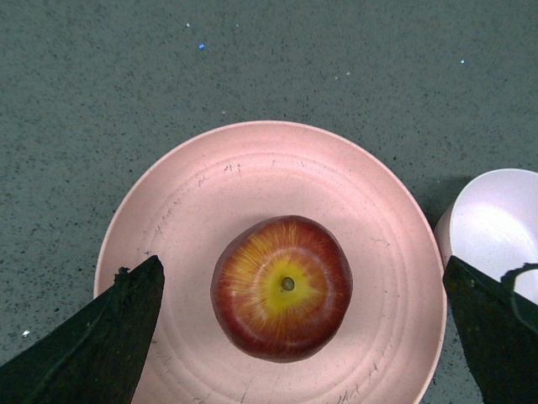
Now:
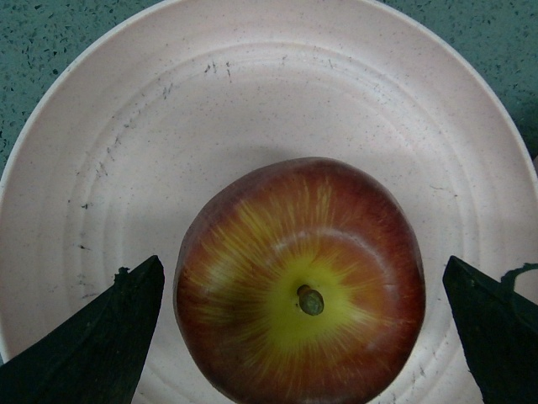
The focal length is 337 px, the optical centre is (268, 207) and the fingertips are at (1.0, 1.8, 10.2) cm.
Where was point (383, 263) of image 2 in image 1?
[323, 263]
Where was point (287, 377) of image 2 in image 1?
[276, 325]
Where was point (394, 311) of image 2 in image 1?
[331, 288]
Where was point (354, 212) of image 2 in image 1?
[307, 238]
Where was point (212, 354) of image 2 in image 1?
[236, 313]
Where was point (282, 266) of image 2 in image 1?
[273, 265]
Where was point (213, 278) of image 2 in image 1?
[238, 271]
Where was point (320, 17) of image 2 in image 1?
[294, 138]
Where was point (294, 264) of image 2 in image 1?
[279, 264]
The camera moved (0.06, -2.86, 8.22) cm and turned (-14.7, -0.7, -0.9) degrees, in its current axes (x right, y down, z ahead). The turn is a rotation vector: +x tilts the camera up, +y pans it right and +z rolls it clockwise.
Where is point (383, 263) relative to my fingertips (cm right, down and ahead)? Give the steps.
Match in image 1: (323, 263)
Lens distortion: small
With the camera's turn undone = (323, 263) rotated by (14.7, 0.7, 0.9) degrees = (327, 177)
Disparity in y = 177 − 263 = -86 px
Pixels from centre = 177 − 207 = -30 px
Depth = (focal length × move down − pixels from centre × move ahead) / disparity = (337 × (-2.86) − (-30) × 8.22) / (-86) = (-963.82 − (-246.6)) / (-86) = -717.22 / (-86) = 8.3 cm
Right of the camera = (x − centre x) × depth / focal length = (383 − 268) × 8.3 / 337 = 2.8 cm
Down from the camera = (y − centre y) × depth / focal length = (263 − 207) × 8.3 / 337 = 1.4 cm
From the fingertips = (right, down, depth) − fingertips = (2.8, 1.4, 8.3) − (1.0, 1.8, 10.2) = (1.8, -0.4, -1.9) cm
Between the fingers? maybe
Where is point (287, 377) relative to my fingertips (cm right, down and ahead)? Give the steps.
Match in image 1: (276, 325)
Lens distortion: small
With the camera's turn undone = (276, 325) rotated by (14.7, 0.7, 0.9) degrees = (279, 234)
Disparity in y = 234 − 377 = -143 px
Pixels from centre = 234 − 207 = 27 px
Depth = (focal length × move down − pixels from centre × move ahead) / disparity = (337 × (-2.86) − 27 × 8.22) / (-143) = (-963.82 − 221.94) / (-143) = -1185.76 / (-143) = 8.3 cm
Right of the camera = (x − centre x) × depth / focal length = (287 − 268) × 8.3 / 337 = 0.5 cm
Down from the camera = (y − centre y) × depth / focal length = (377 − 207) × 8.3 / 337 = 4.2 cm
From the fingertips = (right, down, depth) − fingertips = (0.5, 4.2, 8.3) − (1.0, 1.8, 10.2) = (-0.5, 2.4, -1.9) cm
Between the fingers? maybe
